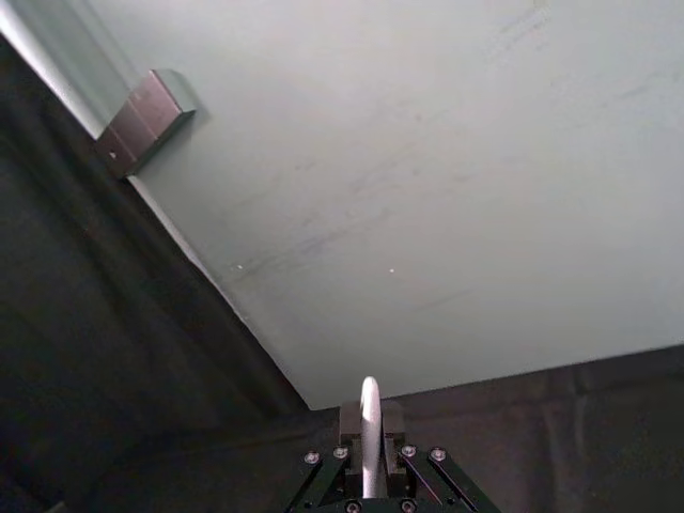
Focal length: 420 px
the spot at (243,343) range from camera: 97.3 cm.
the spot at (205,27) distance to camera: 69.7 cm.
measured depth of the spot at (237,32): 68.0 cm.
